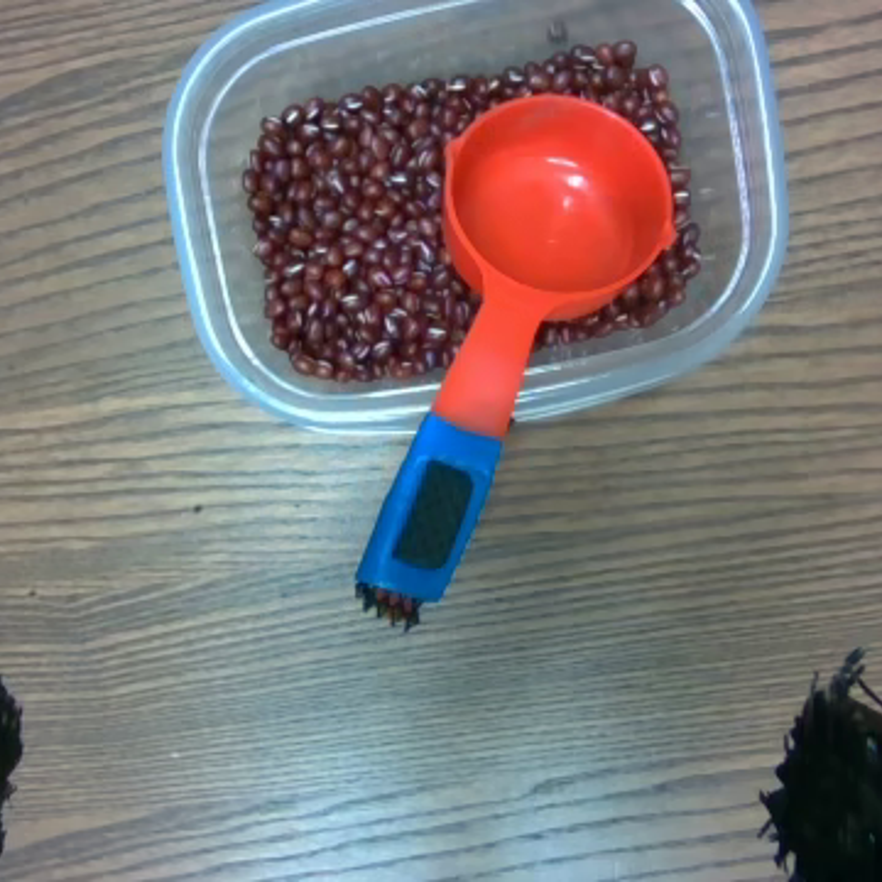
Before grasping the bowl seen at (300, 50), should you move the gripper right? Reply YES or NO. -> NO
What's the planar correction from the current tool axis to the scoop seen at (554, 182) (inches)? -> Go 1.7 in to the right and 1.6 in up.
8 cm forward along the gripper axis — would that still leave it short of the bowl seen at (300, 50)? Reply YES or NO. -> YES
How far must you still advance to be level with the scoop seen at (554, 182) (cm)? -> Approx. 17.9 cm.
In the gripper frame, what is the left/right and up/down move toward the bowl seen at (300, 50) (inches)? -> In the gripper's own frame, pointing the fingers straight at the bowl seen at (300, 50) calls for a shift of 1.2 in to the left and 3.0 in up.
